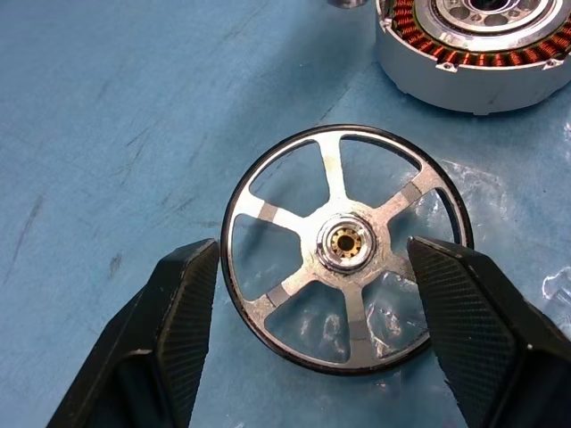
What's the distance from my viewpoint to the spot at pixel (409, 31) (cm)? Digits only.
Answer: 15.1
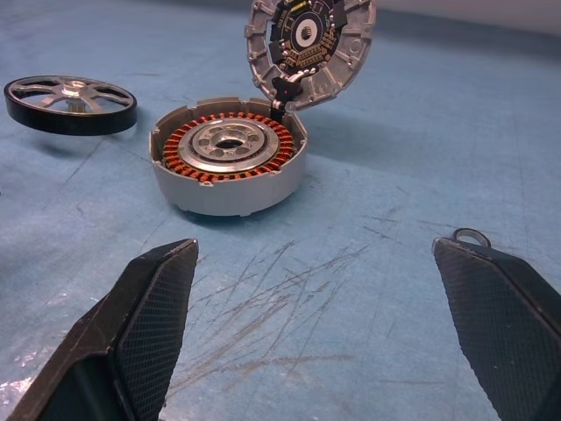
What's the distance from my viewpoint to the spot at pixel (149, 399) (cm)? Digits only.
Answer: 7.1
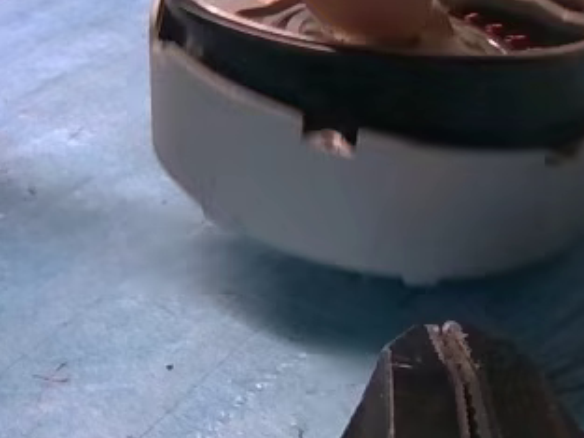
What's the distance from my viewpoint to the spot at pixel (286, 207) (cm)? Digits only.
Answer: 12.7
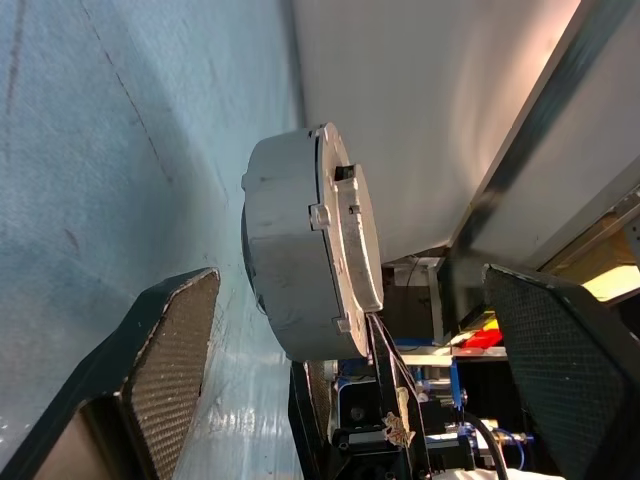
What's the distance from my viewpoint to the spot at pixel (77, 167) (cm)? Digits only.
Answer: 10.8
